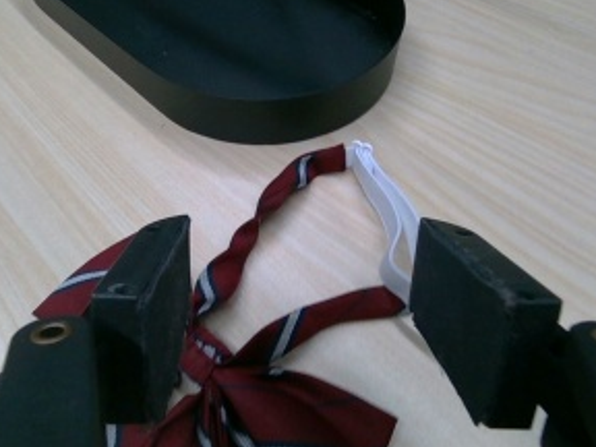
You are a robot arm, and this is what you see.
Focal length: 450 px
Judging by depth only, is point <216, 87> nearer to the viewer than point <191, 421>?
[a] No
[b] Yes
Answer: [a] No
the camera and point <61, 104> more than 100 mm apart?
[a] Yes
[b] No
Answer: [a] Yes
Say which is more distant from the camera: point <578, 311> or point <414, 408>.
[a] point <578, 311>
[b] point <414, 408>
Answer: [a] point <578, 311>
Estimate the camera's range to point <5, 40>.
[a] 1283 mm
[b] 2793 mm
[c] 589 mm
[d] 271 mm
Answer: [d] 271 mm
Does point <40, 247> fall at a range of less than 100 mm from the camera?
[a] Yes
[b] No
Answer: [b] No
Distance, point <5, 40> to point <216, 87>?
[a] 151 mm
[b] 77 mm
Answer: [a] 151 mm
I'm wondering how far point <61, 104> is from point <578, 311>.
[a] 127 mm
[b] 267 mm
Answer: [b] 267 mm
